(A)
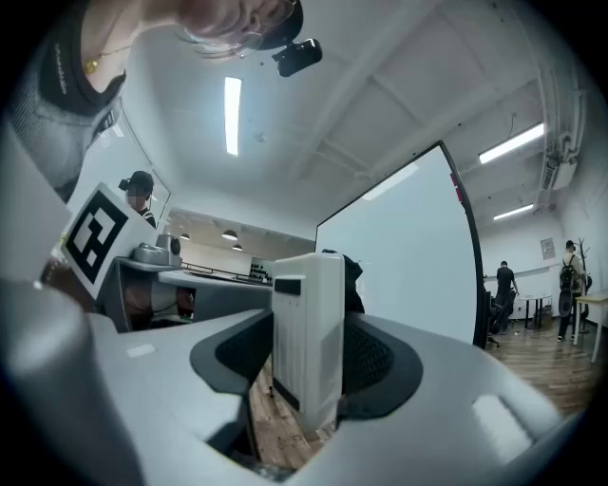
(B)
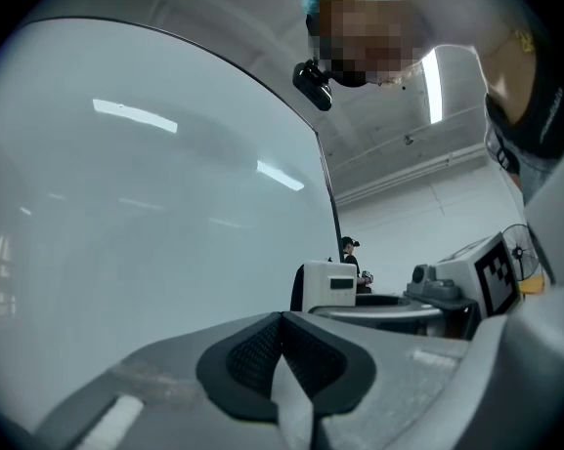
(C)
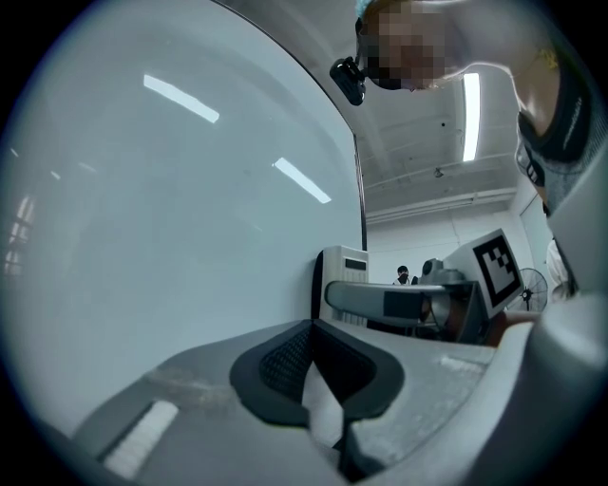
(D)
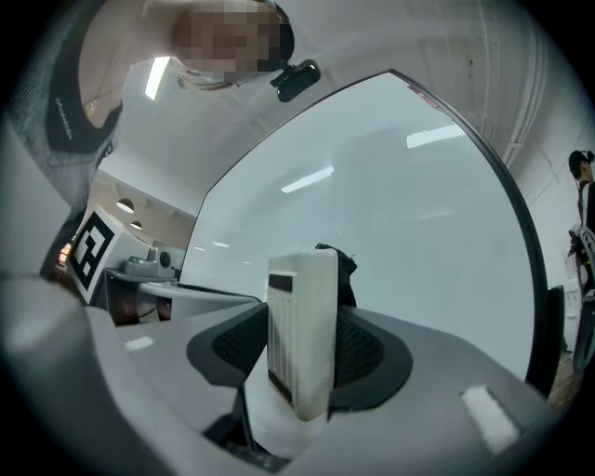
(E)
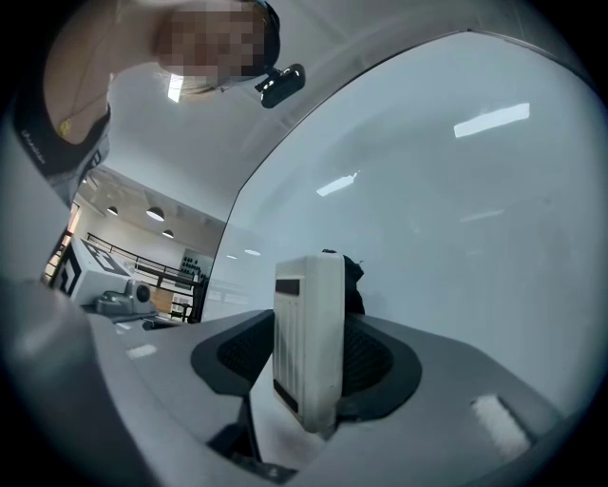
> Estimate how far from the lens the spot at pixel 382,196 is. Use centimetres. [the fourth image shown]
Looks like 17 centimeters.
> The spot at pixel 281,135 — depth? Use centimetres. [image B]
The camera is 32 centimeters from the spot at pixel 281,135.
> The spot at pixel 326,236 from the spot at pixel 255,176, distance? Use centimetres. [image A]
About 289 centimeters.
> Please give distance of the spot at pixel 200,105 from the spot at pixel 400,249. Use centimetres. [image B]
About 312 centimeters, straight-line.
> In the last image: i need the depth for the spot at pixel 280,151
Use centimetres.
The camera is 47 centimeters from the spot at pixel 280,151.
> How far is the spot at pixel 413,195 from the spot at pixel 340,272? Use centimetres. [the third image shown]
It's about 325 centimeters.
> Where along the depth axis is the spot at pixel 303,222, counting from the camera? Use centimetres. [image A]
The spot at pixel 303,222 sits about 381 centimeters away.
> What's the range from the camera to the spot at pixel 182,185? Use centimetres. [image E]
Looks like 205 centimeters.
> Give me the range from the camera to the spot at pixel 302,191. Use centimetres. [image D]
About 27 centimeters from the camera.
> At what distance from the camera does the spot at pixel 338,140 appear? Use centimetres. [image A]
The spot at pixel 338,140 sits about 240 centimeters away.
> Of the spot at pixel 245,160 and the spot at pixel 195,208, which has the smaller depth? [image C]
Pretty sure it's the spot at pixel 195,208.
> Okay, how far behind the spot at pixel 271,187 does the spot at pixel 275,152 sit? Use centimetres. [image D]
Around 6 centimeters, I think.
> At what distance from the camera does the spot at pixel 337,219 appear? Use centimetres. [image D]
It's 20 centimeters away.
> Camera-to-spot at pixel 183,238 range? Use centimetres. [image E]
The spot at pixel 183,238 sits about 529 centimeters away.
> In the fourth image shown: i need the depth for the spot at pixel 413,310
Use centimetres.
Depth: 11 centimeters.
